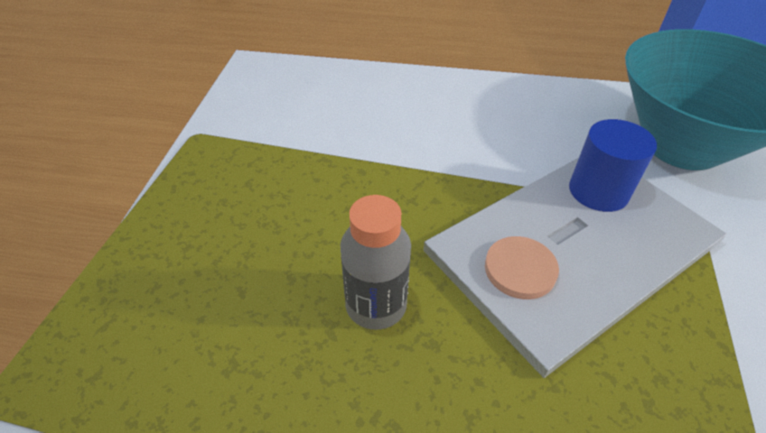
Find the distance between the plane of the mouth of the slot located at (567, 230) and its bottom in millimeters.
4 millimetres.

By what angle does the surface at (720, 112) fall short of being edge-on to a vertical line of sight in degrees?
31°.

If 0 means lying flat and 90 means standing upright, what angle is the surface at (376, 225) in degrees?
0°.

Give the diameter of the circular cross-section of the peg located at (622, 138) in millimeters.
49 millimetres.

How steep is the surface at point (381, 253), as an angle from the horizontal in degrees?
65°.

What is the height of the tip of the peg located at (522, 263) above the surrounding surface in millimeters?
7 millimetres.

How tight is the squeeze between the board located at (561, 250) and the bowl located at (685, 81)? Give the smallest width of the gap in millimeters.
28 millimetres.

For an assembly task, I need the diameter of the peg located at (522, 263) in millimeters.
51 millimetres.

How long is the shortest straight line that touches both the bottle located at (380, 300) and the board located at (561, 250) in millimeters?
35 millimetres.

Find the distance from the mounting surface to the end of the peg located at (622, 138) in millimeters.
55 millimetres.

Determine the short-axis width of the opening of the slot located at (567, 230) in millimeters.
11 millimetres.

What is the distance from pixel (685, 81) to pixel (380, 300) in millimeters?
388 millimetres.

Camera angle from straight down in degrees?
42°.

